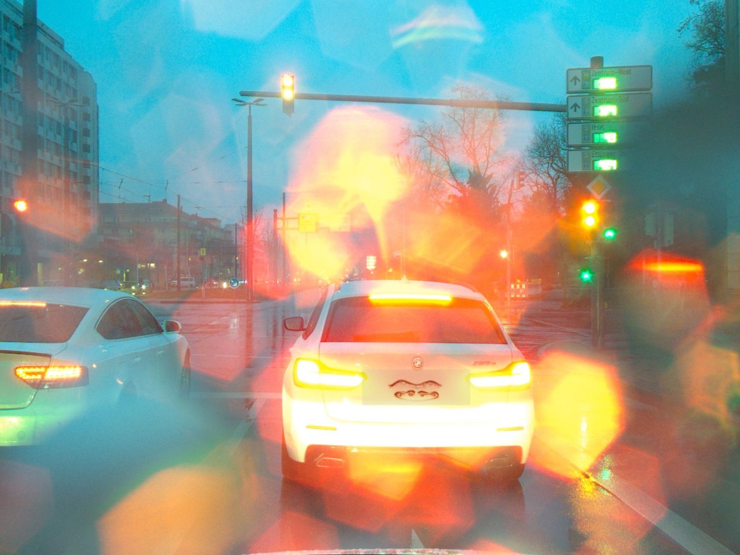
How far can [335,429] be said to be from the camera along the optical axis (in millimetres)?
4515

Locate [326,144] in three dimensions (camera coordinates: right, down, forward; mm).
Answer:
(-4016, -11643, 68501)

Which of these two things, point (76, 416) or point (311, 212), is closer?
point (76, 416)

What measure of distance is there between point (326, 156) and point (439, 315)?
64932 millimetres

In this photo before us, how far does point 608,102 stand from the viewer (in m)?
16.3

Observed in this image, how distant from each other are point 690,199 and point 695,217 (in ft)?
1.30

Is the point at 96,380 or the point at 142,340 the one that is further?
the point at 142,340

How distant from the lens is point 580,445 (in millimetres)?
4744

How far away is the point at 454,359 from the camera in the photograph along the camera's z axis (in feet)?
16.0

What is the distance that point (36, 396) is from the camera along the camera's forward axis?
16.3 ft

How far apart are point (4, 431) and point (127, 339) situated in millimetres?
1439

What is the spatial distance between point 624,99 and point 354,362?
13381mm

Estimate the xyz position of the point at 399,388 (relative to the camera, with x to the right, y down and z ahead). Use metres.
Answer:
(0.19, 0.68, 4.84)

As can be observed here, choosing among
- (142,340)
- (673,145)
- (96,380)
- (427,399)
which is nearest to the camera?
(427,399)

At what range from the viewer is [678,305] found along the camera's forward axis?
16.1 m

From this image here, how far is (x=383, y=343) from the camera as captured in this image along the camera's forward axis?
4.88 metres

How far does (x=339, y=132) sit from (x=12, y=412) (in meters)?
64.8

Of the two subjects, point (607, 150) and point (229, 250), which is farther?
point (229, 250)

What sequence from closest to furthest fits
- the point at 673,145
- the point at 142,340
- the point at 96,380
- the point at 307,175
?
the point at 96,380
the point at 142,340
the point at 673,145
the point at 307,175

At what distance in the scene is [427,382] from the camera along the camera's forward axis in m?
4.84

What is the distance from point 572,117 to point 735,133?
194 inches

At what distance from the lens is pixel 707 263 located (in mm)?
15965

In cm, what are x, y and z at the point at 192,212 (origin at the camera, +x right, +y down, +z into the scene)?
(-1152, -400, 4818)
